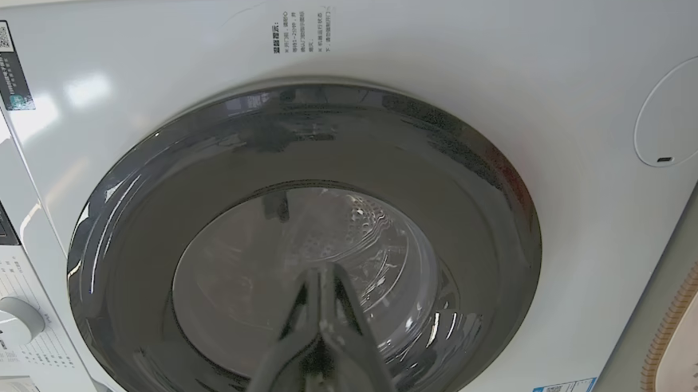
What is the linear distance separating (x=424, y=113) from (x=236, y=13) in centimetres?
14.8

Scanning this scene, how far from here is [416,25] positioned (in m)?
0.282

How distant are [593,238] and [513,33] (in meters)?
0.231

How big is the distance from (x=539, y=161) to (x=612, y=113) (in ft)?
0.213

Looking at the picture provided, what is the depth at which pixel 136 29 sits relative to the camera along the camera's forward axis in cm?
26.6

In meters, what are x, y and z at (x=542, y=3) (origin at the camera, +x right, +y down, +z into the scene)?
(0.134, -0.133, 0.281)

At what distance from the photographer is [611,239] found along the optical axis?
15.88 inches

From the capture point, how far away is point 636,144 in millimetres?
348

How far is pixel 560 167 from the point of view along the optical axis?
35.3cm

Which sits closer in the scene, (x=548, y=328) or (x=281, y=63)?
(x=281, y=63)

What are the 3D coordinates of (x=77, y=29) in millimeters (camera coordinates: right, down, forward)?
(-194, -120, 264)

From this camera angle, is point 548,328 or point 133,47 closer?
point 133,47

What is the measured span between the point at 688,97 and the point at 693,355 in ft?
0.706

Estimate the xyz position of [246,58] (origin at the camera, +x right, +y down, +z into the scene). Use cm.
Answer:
(-7.5, -10.1, 28.3)

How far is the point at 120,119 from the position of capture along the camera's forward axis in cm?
29.6

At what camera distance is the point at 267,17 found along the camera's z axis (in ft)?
0.892

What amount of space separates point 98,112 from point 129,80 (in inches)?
1.57

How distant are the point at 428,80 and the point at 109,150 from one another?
26.3 centimetres

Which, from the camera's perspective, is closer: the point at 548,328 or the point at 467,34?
the point at 467,34

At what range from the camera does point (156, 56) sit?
0.276m

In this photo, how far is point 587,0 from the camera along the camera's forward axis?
283 mm
